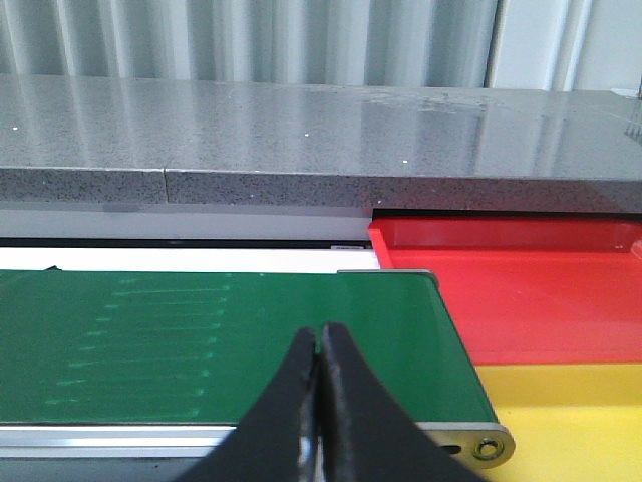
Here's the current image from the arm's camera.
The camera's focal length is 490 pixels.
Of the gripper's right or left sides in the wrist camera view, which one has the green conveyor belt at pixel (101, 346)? left
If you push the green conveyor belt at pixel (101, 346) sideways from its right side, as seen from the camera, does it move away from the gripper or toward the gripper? away from the gripper
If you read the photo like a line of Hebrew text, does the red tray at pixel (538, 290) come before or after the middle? before
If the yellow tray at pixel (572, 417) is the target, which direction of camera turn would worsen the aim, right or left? left
